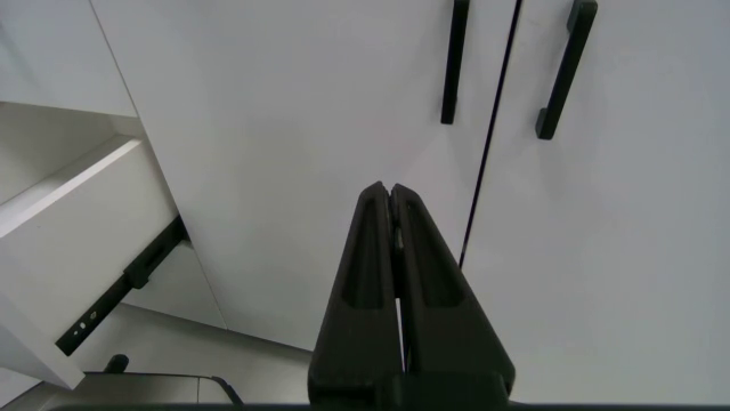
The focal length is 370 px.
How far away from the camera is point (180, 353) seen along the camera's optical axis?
727 mm

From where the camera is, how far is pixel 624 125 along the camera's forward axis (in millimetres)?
314

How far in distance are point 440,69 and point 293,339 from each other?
0.538 m

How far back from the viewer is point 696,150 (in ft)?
1.027

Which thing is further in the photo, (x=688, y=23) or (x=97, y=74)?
(x=97, y=74)

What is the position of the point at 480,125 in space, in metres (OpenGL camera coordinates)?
(0.109, 0.075, -0.342)

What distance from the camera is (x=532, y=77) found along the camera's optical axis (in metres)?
0.309

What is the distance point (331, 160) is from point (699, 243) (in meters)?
0.385

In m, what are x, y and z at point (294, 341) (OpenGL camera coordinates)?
(-0.124, -0.249, -0.674)

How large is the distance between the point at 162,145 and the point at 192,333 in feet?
1.509

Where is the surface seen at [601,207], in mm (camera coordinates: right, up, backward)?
(240, -1, -368)

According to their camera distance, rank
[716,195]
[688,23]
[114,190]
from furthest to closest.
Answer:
[114,190] → [716,195] → [688,23]

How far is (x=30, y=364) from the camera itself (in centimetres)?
40.1

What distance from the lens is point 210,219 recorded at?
1.706 feet

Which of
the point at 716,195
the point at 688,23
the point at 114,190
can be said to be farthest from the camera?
the point at 114,190

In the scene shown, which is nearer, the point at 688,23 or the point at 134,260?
the point at 688,23

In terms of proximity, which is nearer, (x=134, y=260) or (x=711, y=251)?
(x=711, y=251)

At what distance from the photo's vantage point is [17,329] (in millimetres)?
354

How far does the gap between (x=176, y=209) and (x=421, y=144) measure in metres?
0.387

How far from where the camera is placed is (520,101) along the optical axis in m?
0.323

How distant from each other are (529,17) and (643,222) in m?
0.238

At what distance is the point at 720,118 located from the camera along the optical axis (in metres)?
0.294

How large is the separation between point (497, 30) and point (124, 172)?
44.5 centimetres
